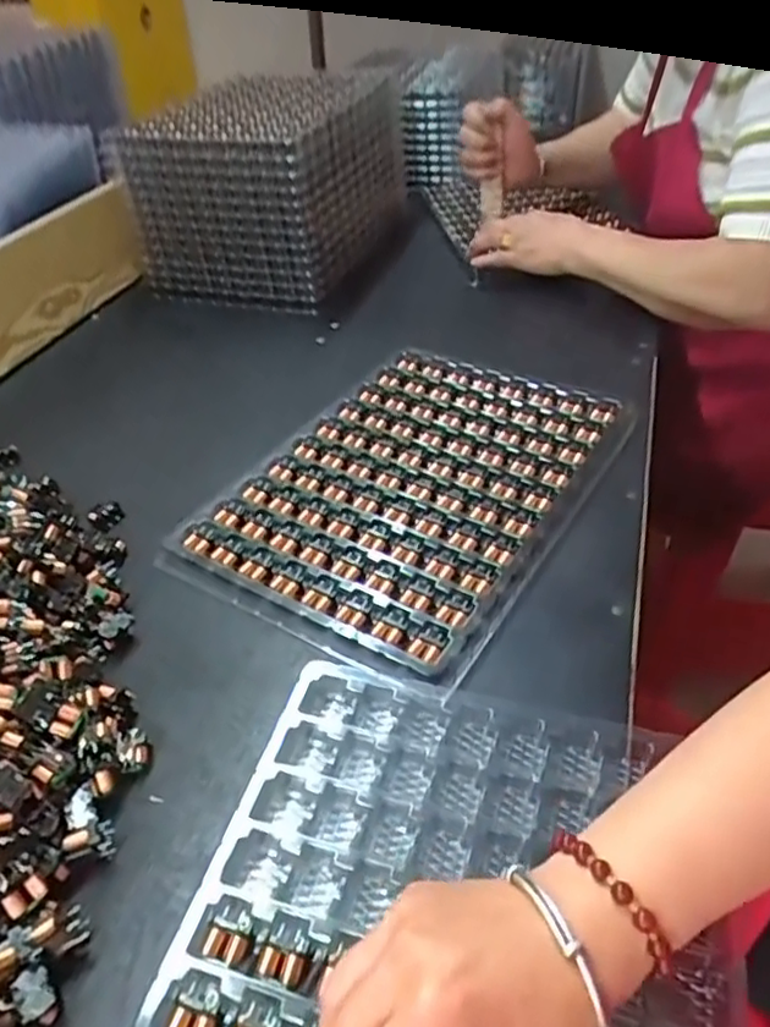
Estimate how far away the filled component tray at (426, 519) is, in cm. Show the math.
Opposite edges: (165, 550), (632, 410)
True size ≈ 38.2 cm
Apparent size = sqrt((632 - 165)^2 + (550 - 410)^2) = 488 px
Focal length ≈ 730 px
Distance from the camera = focal length * true size / apparent size = 730 * 38.2 / 488 = 57.1 cm
